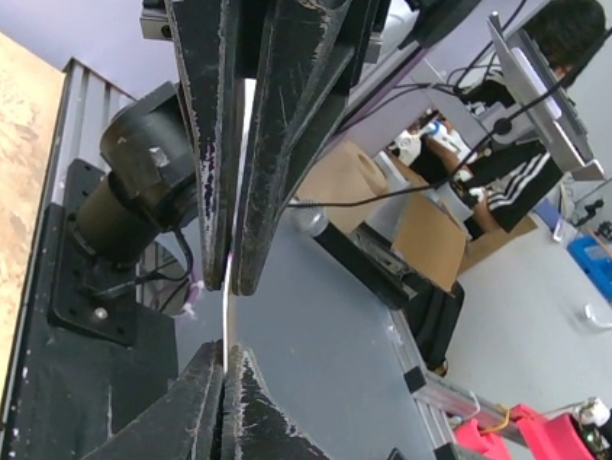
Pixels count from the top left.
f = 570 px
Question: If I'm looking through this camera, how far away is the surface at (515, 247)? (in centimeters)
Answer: 287.6 centimeters

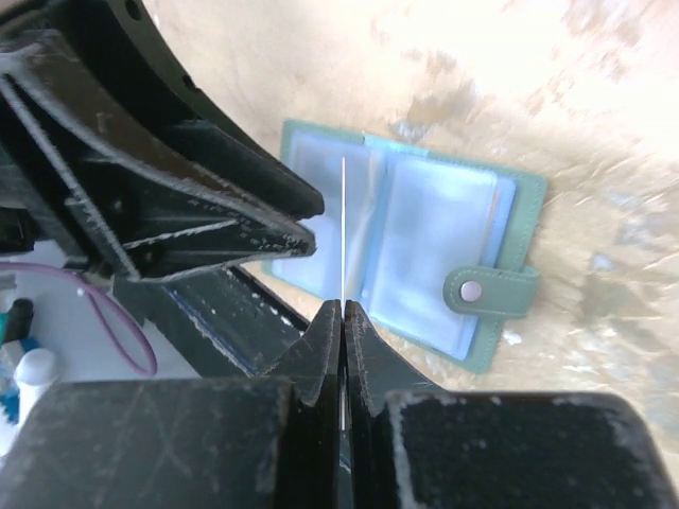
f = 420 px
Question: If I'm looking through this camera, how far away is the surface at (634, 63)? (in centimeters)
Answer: 15.9 centimeters

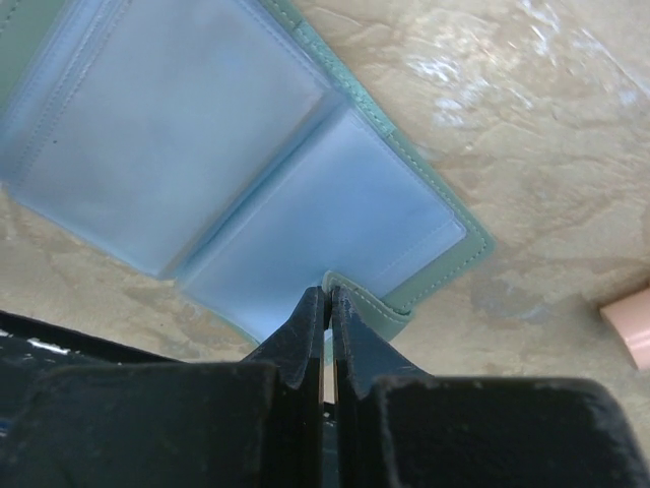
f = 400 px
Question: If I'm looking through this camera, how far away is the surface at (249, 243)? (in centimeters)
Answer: 15.6 centimeters

